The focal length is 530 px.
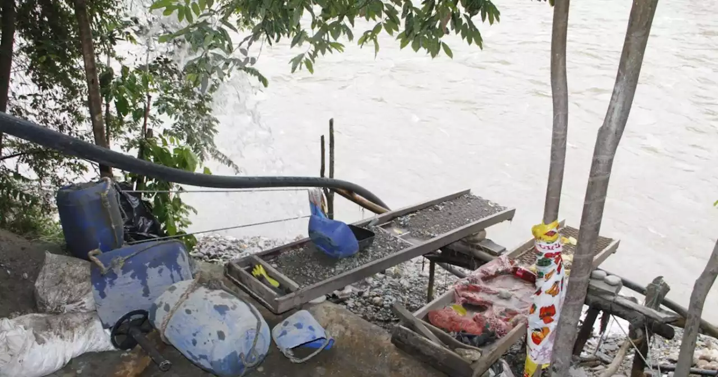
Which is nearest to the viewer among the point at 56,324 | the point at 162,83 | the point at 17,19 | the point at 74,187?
the point at 56,324

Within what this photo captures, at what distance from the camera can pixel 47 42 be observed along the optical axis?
456cm

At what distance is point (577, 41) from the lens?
18.2m

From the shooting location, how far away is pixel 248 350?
2.95 m

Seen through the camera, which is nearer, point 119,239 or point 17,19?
point 119,239

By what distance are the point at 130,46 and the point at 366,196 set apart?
9.00 m

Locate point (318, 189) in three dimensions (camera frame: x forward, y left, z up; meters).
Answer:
(4.45, 0.34, -0.01)

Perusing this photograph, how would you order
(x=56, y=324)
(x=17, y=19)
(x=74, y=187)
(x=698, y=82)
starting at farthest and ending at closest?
(x=698, y=82) → (x=17, y=19) → (x=74, y=187) → (x=56, y=324)

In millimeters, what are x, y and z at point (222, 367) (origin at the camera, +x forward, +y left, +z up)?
(2883, 745, -982)

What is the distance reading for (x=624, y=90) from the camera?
1813 mm

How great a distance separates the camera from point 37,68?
4879 millimetres

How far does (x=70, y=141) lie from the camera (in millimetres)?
3012

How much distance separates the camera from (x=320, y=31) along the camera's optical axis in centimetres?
347

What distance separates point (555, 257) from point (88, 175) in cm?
836

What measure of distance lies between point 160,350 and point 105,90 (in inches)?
100

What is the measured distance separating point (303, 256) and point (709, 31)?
2019 centimetres

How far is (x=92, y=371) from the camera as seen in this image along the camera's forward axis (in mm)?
2893

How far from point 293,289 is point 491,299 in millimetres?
1459

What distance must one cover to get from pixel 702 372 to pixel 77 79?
20.2ft

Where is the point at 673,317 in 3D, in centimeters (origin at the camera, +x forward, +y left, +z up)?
(365, -218, -90)

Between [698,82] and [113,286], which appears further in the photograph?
[698,82]

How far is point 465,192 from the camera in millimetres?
5578

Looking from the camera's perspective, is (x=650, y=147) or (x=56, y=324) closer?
(x=56, y=324)
